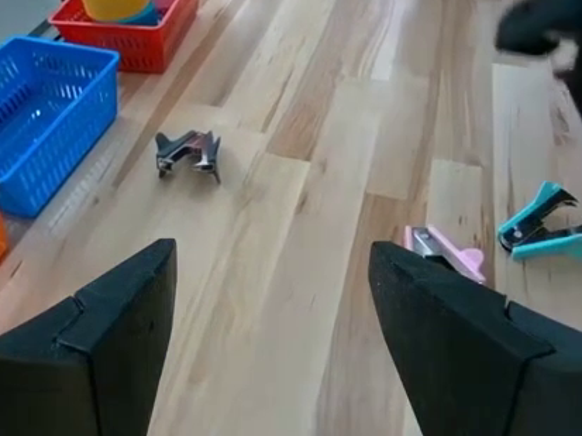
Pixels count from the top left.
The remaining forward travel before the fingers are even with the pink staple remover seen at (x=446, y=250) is 15 centimetres.
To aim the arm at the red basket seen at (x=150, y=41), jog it 9 centimetres to the left and 4 centimetres up.
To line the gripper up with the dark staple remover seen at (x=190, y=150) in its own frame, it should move 4 centimetres to the left and 4 centimetres down.
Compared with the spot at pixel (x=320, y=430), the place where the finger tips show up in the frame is higher.
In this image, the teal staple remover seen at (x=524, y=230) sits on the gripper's right.
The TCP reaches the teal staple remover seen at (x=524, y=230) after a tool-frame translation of 18 centimetres to the right, 7 centimetres down and 17 centimetres forward.
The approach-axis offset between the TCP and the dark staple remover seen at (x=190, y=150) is 25 centimetres.
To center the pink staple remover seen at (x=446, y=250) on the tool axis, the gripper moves 12 centimetres to the right and 7 centimetres down.
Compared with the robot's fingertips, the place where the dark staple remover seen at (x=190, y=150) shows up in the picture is higher.
